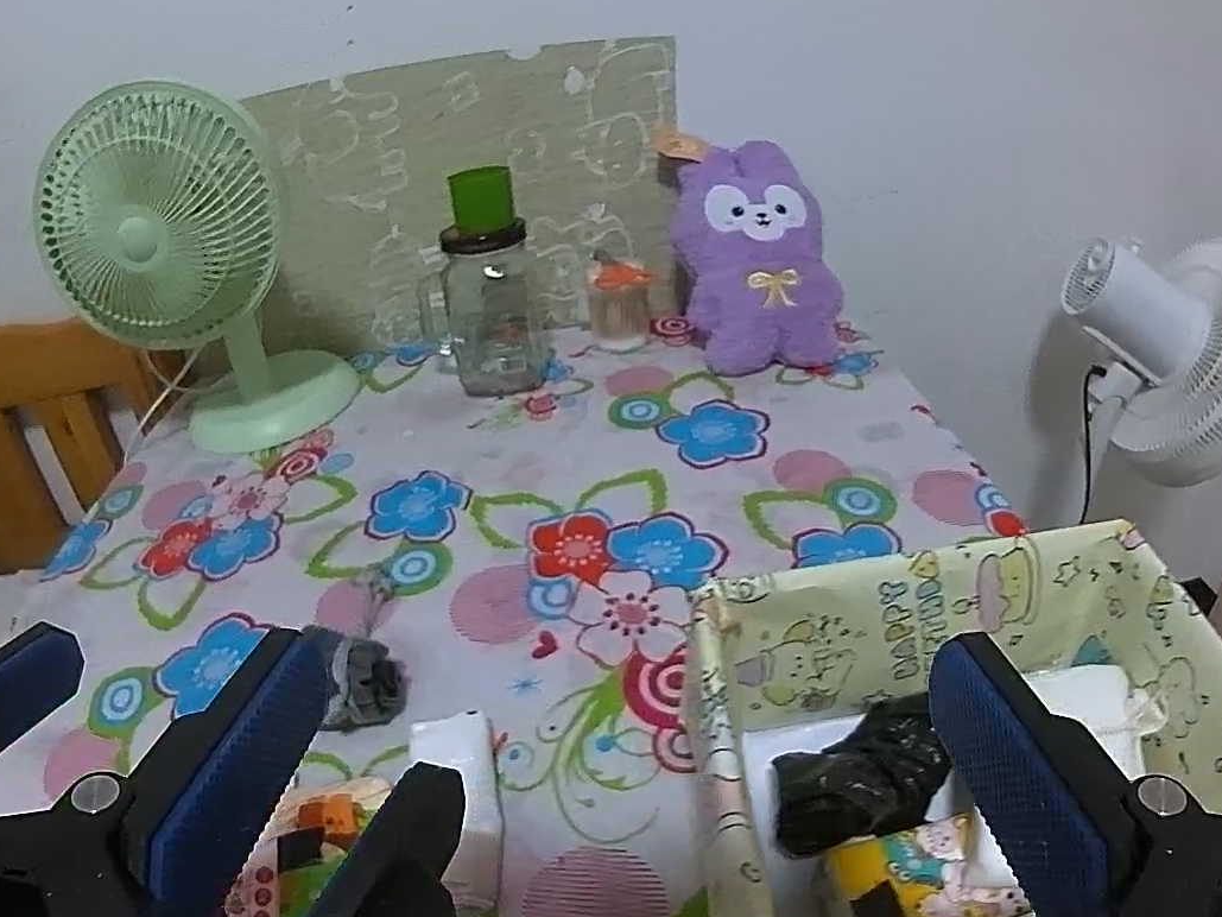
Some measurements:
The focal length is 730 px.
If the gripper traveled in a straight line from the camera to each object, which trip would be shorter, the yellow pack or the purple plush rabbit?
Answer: the yellow pack
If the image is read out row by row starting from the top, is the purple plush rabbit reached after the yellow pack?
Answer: no
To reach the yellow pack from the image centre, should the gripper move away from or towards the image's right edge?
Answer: towards
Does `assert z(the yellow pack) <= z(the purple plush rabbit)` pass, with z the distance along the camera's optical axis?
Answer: yes
